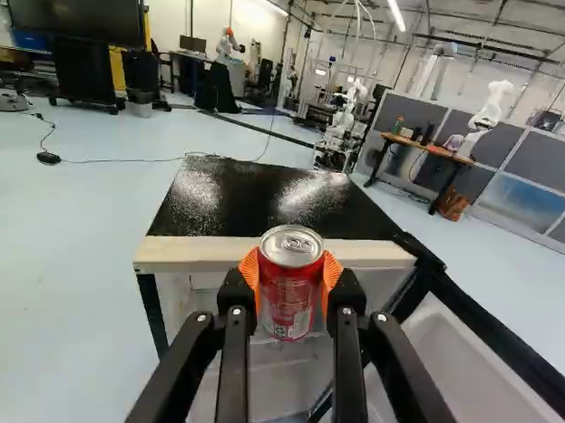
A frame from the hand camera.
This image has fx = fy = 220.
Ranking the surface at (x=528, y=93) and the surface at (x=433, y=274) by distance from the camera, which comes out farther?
The surface at (x=528, y=93)
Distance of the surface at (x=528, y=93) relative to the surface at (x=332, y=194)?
9.14 meters
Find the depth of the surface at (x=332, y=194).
0.55 meters
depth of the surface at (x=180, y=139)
3.17 meters
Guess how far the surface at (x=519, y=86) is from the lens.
5.72 meters
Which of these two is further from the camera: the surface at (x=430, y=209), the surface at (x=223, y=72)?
The surface at (x=223, y=72)
